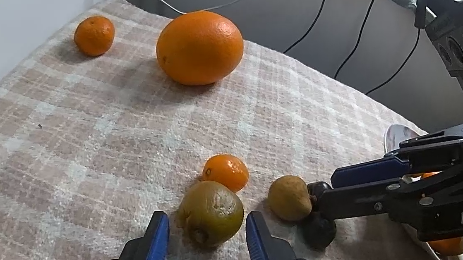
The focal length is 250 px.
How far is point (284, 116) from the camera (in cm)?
22.1
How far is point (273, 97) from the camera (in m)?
0.234
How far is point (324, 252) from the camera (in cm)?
14.6
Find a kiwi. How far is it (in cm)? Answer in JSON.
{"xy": [212, 217], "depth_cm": 11.4}
